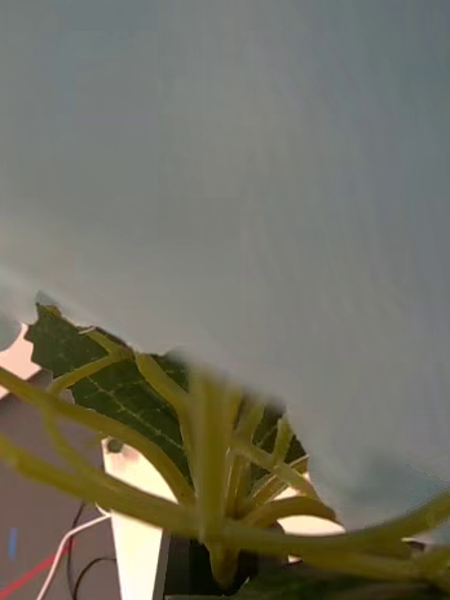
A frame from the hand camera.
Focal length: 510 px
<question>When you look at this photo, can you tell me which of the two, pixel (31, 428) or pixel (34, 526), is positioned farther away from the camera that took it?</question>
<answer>pixel (31, 428)</answer>
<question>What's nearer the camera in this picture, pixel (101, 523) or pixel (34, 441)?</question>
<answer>pixel (101, 523)</answer>
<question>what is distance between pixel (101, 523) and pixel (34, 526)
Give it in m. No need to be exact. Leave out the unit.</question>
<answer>0.3</answer>
